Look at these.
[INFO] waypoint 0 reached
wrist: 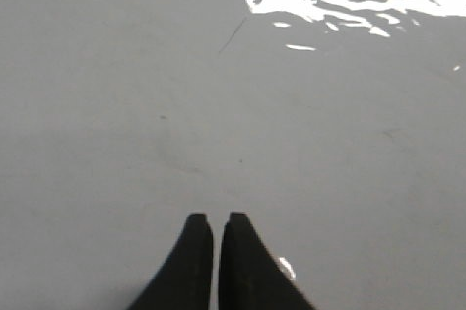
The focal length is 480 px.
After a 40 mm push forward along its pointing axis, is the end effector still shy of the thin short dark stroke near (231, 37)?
Yes

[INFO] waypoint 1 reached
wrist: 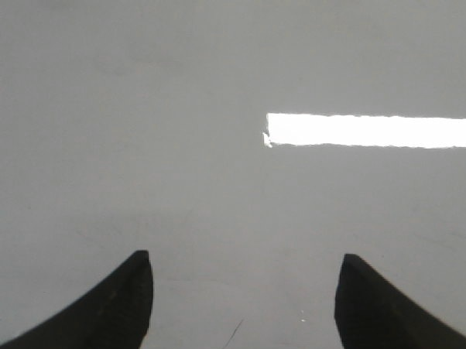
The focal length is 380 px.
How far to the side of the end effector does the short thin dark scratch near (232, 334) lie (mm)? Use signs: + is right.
-6

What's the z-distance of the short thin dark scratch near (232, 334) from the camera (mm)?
183

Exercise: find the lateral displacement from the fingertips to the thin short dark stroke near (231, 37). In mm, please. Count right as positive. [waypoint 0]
+6

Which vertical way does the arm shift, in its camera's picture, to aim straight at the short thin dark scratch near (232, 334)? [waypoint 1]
down

